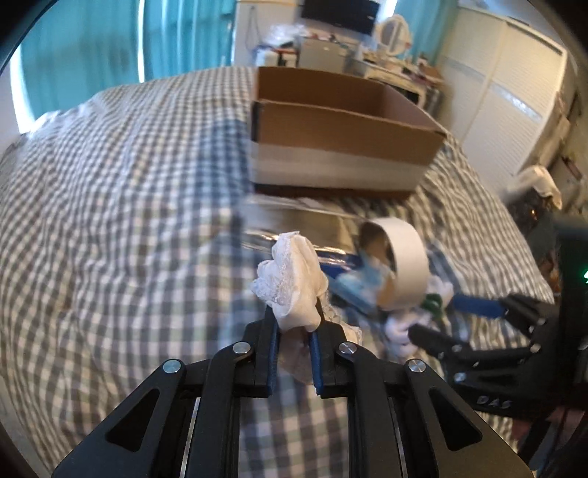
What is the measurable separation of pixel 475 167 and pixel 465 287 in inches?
93.07

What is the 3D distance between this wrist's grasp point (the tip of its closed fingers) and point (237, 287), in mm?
53

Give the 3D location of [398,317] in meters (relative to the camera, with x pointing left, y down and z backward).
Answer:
(-0.090, 0.059, -0.169)

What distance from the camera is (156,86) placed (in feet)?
1.25

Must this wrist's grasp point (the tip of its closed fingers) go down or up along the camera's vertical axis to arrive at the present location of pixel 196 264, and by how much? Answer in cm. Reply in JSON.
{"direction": "up", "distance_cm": 2.1}

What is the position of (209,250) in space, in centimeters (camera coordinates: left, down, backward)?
(6.7, 0.2, -17.7)

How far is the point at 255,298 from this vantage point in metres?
0.16

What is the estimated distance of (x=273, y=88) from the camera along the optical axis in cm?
28.3

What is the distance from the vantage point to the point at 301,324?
85 mm

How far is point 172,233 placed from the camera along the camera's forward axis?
0.600 ft

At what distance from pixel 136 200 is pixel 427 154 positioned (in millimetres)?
326

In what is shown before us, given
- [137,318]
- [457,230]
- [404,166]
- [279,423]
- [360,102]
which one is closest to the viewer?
[279,423]

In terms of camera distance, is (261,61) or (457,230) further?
(261,61)

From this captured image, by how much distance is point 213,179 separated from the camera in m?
0.23

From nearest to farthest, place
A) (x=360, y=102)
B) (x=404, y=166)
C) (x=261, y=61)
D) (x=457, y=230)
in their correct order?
(x=404, y=166), (x=457, y=230), (x=360, y=102), (x=261, y=61)

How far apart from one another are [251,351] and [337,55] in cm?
211.0

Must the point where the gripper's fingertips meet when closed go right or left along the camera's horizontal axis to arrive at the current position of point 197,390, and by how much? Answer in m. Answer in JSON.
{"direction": "left", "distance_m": 0.031}

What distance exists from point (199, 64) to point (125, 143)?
2.06m

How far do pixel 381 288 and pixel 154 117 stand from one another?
0.43 metres

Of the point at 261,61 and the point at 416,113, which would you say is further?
the point at 261,61

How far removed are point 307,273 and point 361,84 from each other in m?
0.35

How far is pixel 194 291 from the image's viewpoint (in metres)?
0.15

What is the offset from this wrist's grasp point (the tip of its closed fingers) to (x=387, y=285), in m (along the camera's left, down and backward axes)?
(-0.075, -0.005, -0.034)

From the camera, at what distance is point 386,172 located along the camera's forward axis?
0.23 metres

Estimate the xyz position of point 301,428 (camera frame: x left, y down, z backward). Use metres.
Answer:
(-0.007, 0.117, -0.113)

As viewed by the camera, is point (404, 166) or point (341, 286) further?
point (404, 166)

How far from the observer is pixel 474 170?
365mm
